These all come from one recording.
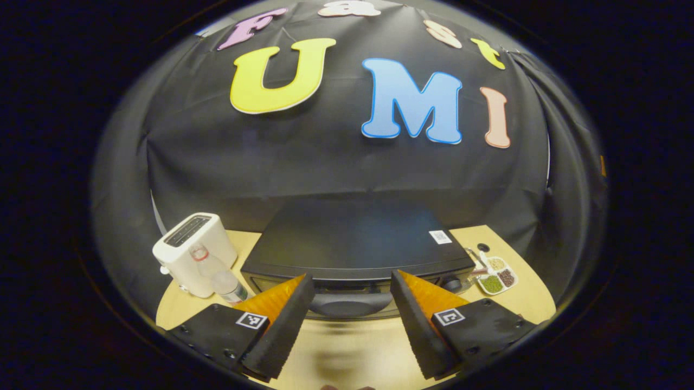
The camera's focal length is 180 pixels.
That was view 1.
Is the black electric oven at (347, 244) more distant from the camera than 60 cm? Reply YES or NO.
NO
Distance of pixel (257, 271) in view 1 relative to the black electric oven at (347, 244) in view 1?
Roughly 14 cm
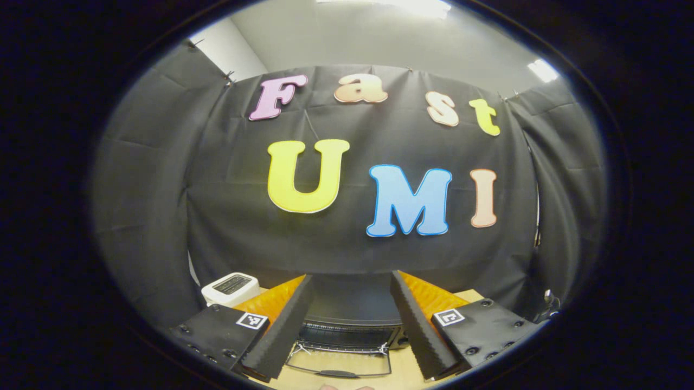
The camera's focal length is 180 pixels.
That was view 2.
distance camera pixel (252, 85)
Roughly 71 cm
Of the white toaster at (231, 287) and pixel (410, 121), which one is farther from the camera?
Pixel (410, 121)
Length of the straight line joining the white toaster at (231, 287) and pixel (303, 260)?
Roughly 33 cm
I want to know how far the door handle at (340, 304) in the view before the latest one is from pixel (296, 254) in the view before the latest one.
Roughly 11 cm
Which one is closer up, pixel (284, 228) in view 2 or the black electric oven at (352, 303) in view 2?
The black electric oven at (352, 303) in view 2
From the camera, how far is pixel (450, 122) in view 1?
Roughly 45 cm
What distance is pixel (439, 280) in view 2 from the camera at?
Roughly 64 cm
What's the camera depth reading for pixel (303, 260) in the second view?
Roughly 66 cm
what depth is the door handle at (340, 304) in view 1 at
Roughly 15 cm
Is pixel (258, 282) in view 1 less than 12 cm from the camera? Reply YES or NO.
NO
